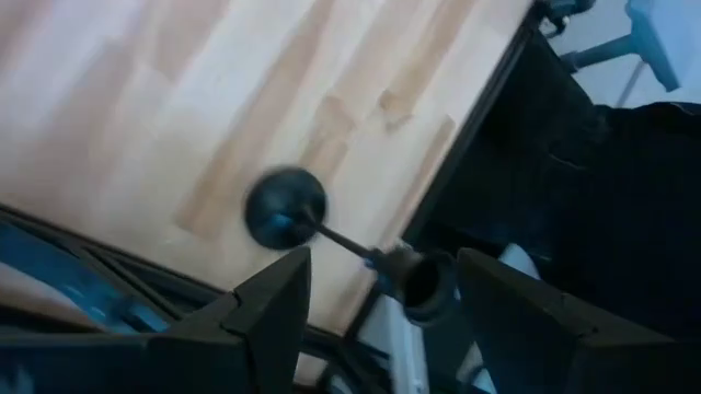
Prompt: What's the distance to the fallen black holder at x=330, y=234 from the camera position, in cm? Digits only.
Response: 30.0

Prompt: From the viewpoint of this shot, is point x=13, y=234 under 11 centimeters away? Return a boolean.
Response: false

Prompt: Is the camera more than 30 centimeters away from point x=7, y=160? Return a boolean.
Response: false

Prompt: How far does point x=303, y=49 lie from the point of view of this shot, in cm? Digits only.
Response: 27.4

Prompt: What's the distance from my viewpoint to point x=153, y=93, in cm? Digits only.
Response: 23.0

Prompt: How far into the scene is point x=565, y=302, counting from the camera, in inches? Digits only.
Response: 2.7

